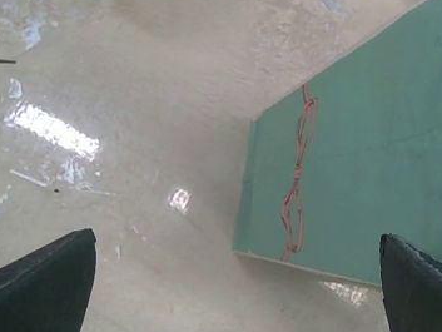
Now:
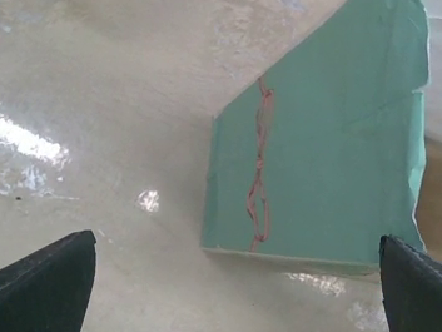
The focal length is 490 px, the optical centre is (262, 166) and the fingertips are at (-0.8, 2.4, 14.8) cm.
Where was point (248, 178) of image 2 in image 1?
[285, 186]
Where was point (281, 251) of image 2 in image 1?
[313, 264]
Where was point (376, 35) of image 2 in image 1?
[431, 54]
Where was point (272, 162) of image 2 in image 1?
[311, 172]
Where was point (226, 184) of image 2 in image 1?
[261, 190]
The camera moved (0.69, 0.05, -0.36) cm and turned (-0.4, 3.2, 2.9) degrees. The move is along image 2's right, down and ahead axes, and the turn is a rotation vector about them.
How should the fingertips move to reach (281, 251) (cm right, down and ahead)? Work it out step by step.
In image 1: (313, 264)
Lens distortion: small
With the camera's turn undone = (313, 264) rotated by (0.4, -3.2, -2.9) degrees = (290, 258)
Parallax in x = 290 − 281 = 9 px, too small to triangulate
Estimated depth ≈ 23.3 cm
Right of the camera = (x − centre x) × depth / focal length = (281 − 262) × 23.3 / 490 = 0.9 cm
Down from the camera = (y − centre y) × depth / focal length = (251 − 166) × 23.3 / 490 = 4.0 cm
From the fingertips = (right, down, depth) − fingertips = (0.9, 4.0, 23.3) − (-0.8, 2.4, 14.8) = (1.7, 1.6, 8.5) cm
Would closing now pinch that exact spot? no
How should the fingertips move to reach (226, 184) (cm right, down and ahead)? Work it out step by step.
In image 1: (261, 190)
Lens distortion: small
With the camera's turn undone = (261, 190) rotated by (0.4, -3.2, -2.9) degrees = (235, 187)
Parallax in x = 235 − 226 = 9 px, too small to triangulate
Estimated depth ≈ 33.7 cm
Right of the camera = (x − centre x) × depth / focal length = (226 − 262) × 33.7 / 490 = -2.5 cm
Down from the camera = (y − centre y) × depth / focal length = (184 − 166) × 33.7 / 490 = 1.2 cm
From the fingertips = (right, down, depth) − fingertips = (-2.5, 1.2, 33.7) − (-0.8, 2.4, 14.8) = (-1.7, -1.2, 18.9) cm
Would closing now pinch that exact spot? no
